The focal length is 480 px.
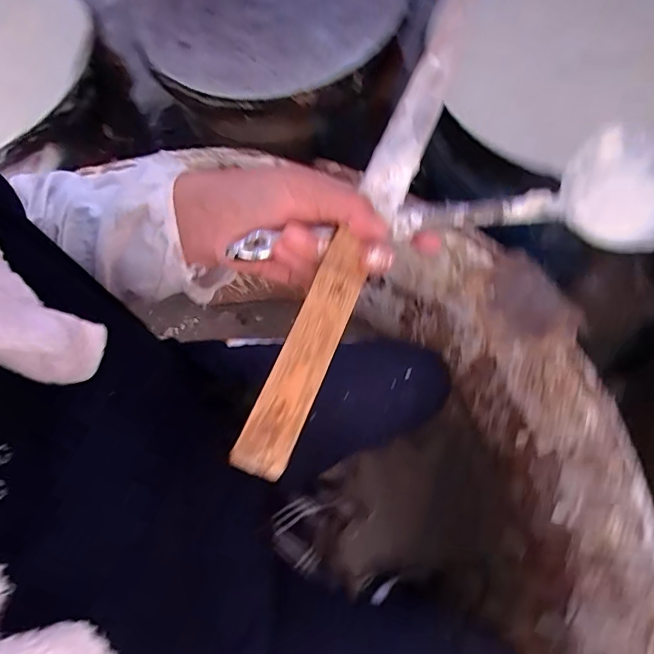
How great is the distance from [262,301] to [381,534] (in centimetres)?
66.2

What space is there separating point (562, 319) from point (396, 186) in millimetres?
347

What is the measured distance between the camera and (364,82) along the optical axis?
69.5cm

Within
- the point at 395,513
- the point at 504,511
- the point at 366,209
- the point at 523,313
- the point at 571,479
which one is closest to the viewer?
the point at 366,209

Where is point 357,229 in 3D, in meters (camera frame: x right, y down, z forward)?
(0.019, -0.059, 0.289)

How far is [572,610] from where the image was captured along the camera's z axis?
62.4 centimetres

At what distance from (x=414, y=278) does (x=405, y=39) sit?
0.45 metres

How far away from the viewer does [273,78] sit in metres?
0.68

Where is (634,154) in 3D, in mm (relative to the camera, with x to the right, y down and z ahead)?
(245, -137, 381)

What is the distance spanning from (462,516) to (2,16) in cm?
127.5

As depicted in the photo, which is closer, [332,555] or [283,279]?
[283,279]

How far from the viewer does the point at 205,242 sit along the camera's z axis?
1.004 feet

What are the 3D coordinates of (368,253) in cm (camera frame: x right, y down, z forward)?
(2.4, -4.3, 27.8)

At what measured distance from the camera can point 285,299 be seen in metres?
1.27

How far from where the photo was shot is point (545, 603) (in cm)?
81.6

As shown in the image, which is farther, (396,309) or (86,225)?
(396,309)

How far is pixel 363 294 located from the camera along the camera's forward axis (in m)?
1.06

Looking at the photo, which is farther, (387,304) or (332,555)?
(387,304)

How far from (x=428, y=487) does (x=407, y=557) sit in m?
0.16

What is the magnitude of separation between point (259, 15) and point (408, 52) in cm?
26.9

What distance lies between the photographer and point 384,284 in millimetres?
948

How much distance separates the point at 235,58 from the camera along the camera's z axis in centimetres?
70.3

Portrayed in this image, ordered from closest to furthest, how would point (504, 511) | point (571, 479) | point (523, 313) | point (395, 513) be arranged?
point (523, 313) < point (571, 479) < point (504, 511) < point (395, 513)
